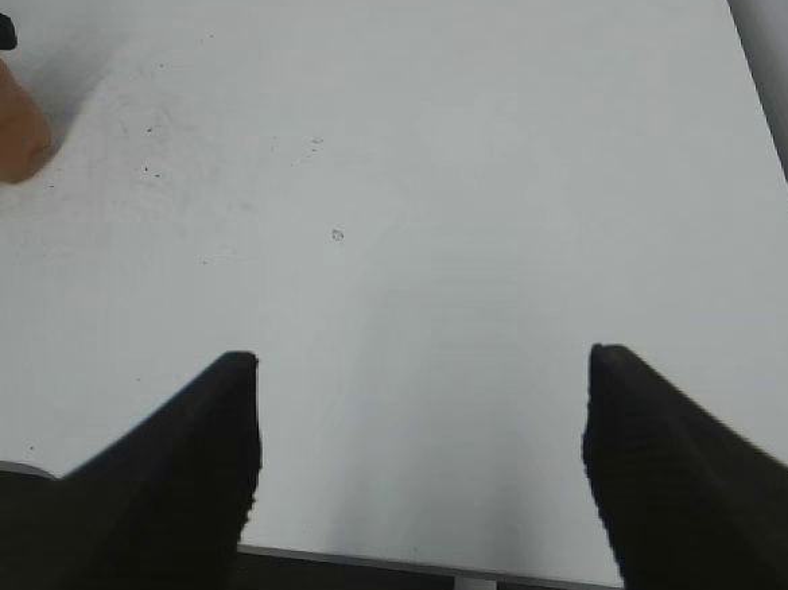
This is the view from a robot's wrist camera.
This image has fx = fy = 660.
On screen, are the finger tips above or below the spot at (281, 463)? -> Above.
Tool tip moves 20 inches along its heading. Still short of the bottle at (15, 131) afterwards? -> No.
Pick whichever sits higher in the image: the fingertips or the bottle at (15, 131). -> The bottle at (15, 131).
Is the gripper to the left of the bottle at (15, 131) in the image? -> No.
